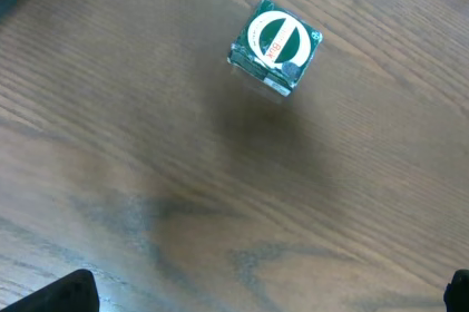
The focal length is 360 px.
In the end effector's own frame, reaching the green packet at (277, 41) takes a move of 1 cm to the right, 3 cm up and 25 cm forward.
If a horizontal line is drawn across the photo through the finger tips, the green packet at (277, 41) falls above it.
